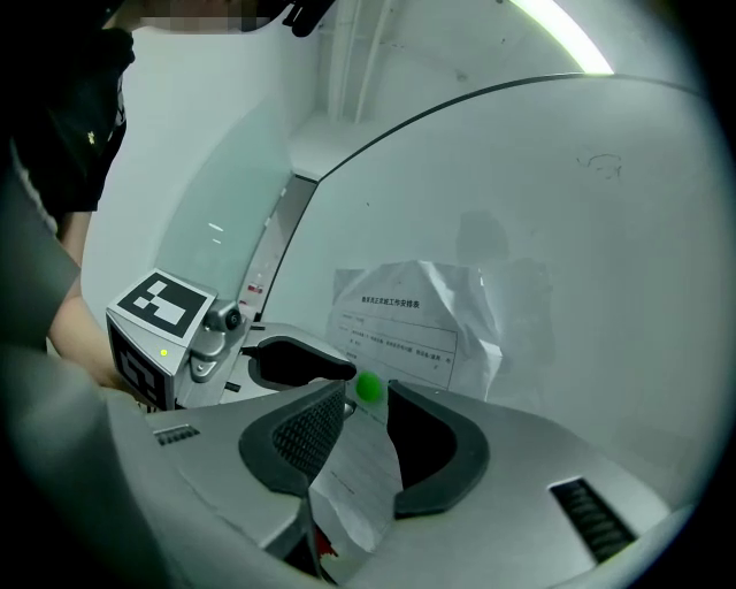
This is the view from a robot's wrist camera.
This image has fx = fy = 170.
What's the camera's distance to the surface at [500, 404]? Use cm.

8.4 centimeters

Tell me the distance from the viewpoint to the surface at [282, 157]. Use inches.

46.6 inches

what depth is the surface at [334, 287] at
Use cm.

25.1 centimeters

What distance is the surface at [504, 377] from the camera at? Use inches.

3.5 inches

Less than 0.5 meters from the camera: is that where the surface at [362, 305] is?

yes

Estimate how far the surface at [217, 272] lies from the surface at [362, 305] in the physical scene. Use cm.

135.5 centimeters

